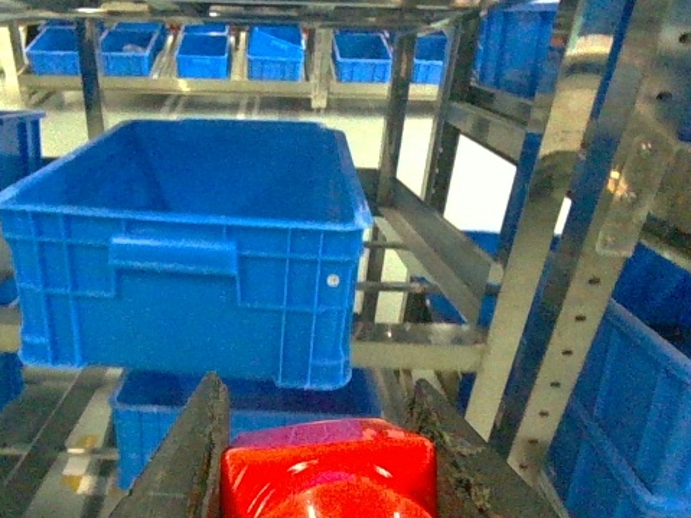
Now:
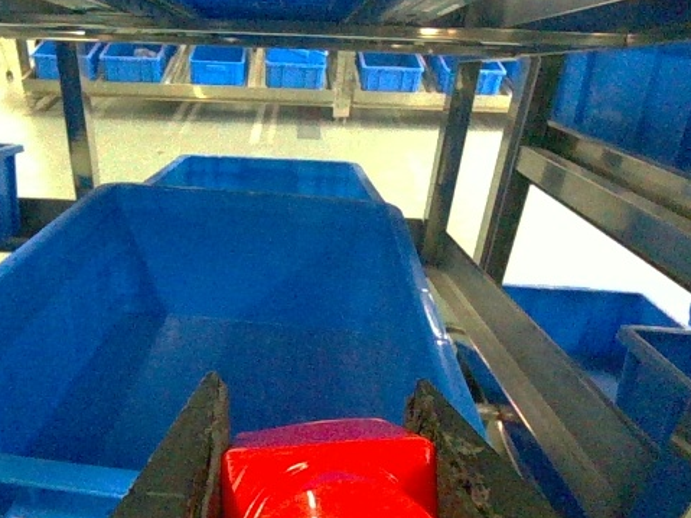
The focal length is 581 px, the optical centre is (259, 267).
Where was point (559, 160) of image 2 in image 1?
[482, 112]
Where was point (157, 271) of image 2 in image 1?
[166, 187]
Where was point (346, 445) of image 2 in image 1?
on the gripper
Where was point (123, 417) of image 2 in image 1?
hidden
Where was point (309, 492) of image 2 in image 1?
on the gripper
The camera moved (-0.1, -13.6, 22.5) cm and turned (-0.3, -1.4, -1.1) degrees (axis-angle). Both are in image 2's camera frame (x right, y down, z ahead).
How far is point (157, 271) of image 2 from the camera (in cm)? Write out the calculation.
Match in image 1: (166, 187)
Lens distortion: small
With the camera's turn undone = (166, 187) rotated by (0.3, 1.4, 1.1) degrees = (182, 183)
Disparity in y = 183 - 271 = -88 px
Pixels from centre = 183 - 267 = -84 px
Depth = (focal length × move down - pixels from centre × move ahead) / disparity = (581 × (-13.6) - (-84) × 22.5) / (-88) = (-7901.6 - (-1890)) / (-88) = -6011.6 / (-88) = 68.3 cm
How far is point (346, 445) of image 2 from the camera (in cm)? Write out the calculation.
Match in image 1: it moves with the camera, so can't triangulate
Depth by eye ≈ 7.8 cm
